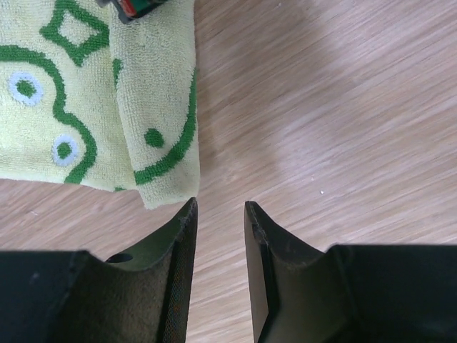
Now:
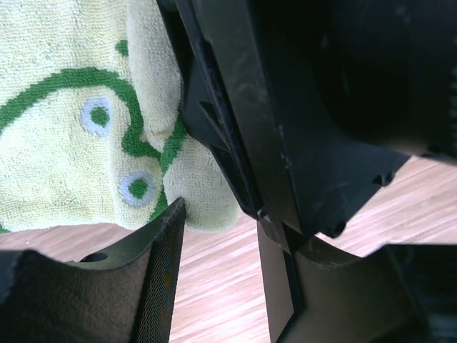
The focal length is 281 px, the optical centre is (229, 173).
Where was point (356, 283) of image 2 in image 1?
on the gripper
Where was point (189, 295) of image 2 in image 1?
[202, 298]
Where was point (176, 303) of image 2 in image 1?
[192, 304]
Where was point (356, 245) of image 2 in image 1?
hidden
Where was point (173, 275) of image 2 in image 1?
on the gripper
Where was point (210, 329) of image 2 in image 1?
[224, 328]
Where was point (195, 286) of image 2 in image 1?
[206, 290]
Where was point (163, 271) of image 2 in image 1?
on the gripper
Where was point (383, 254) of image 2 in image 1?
on the gripper
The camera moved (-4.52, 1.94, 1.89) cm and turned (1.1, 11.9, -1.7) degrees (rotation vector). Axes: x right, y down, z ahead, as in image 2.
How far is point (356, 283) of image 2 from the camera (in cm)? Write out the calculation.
Same point in image 1: it moves with the camera, so can't triangulate
Estimated depth ≈ 4.5 cm
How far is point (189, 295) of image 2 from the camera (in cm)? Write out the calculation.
Same point in image 1: (202, 298)
Lens distortion: small
Without the rotation = (202, 298) rotated by (-1.1, -11.9, 1.7) degrees = (136, 309)
Shift in x = 136 − 189 = -53 px
Pixels from centre = 136 − 229 = -93 px
Depth = (focal length × move right − pixels from centre × move ahead) ÷ shift = (281 × (-4.52) − (-93) × 1.89) ÷ (-53) = (-1270.12 − (-175.77)) ÷ (-53) = -1094.35 ÷ (-53) = 20.6 cm
